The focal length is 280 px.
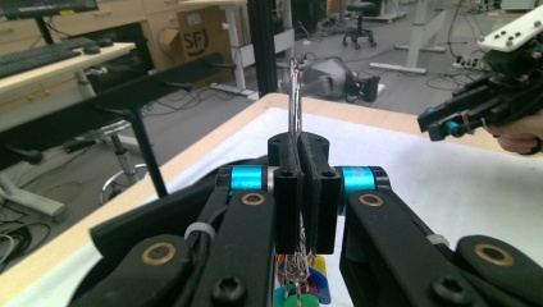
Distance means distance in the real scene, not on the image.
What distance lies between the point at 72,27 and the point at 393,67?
2.587 metres

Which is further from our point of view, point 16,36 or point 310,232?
point 16,36

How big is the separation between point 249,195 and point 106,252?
23.3 cm

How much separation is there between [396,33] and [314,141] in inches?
160.81

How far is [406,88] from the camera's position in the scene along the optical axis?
7.156 feet

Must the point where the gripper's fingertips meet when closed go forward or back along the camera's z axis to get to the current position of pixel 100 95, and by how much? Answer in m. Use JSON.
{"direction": "forward", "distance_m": 0.119}

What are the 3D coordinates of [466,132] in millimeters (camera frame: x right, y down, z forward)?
(237, -26, 335)

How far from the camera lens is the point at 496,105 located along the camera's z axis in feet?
1.038

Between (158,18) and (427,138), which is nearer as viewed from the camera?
(427,138)

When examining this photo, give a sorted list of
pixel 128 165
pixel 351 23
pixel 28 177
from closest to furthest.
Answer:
pixel 128 165
pixel 28 177
pixel 351 23

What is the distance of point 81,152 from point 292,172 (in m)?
2.144

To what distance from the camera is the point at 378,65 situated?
260.8 centimetres

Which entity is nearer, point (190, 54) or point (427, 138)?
point (427, 138)

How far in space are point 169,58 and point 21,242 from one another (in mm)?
1886

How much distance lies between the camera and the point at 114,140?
3.675ft

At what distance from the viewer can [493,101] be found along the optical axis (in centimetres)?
32.2

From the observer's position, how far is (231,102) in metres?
2.255

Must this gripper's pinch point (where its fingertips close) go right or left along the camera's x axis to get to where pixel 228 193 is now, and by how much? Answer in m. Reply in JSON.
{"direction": "left", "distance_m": 0.023}

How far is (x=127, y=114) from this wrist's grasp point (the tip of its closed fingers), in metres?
0.171

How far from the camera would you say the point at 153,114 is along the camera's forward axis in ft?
7.321

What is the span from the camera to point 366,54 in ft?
9.763

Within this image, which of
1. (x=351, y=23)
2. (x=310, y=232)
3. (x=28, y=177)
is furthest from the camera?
(x=351, y=23)

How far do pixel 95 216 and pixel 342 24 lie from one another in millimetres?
4028

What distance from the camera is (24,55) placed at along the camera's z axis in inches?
51.47

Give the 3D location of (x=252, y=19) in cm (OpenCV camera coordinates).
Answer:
(-8.9, -63.0, 130.4)

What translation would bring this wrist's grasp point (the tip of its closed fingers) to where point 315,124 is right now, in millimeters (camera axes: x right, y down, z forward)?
(77, -65, 439)

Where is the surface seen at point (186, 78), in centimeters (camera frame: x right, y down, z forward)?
(-9.2, -8.1, 29.9)
